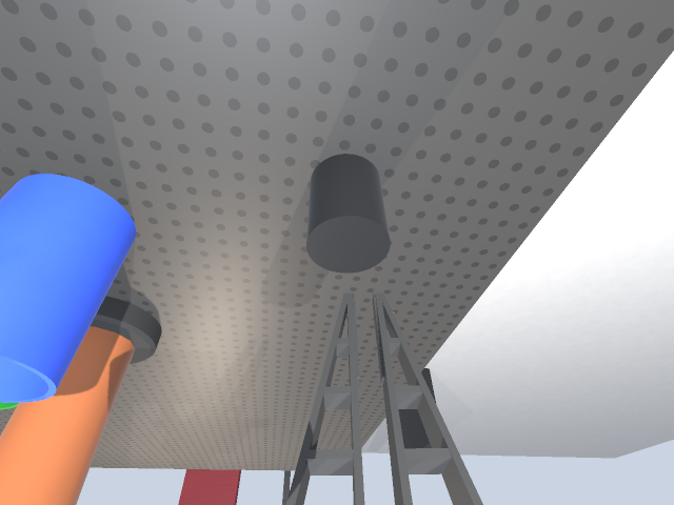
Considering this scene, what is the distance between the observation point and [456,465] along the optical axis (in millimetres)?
85

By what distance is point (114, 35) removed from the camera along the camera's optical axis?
14.4 cm

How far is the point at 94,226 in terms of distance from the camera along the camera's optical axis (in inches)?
7.49

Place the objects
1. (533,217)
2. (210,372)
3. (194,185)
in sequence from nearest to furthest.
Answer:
(194,185), (533,217), (210,372)

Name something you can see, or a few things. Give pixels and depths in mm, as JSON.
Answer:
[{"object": "mug", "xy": [53, 277], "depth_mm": 164}, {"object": "cylinder", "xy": [347, 215], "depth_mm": 154}]

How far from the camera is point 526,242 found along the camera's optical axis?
4.818 feet

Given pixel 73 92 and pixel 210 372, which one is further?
pixel 210 372

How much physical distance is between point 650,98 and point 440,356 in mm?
1682

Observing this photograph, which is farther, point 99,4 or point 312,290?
point 312,290

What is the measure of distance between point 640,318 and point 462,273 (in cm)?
233.2

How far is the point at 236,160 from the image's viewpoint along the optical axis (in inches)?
7.43

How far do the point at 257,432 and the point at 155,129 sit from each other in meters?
0.529

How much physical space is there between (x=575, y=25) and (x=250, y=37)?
13.4 cm

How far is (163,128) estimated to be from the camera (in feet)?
0.573

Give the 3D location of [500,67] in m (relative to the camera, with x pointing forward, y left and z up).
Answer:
(0.155, -0.073, 0.082)

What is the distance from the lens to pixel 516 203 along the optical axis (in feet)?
0.702

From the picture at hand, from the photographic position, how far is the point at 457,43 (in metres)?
0.148

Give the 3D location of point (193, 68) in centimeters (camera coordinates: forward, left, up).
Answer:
(15.4, 6.3, 8.1)
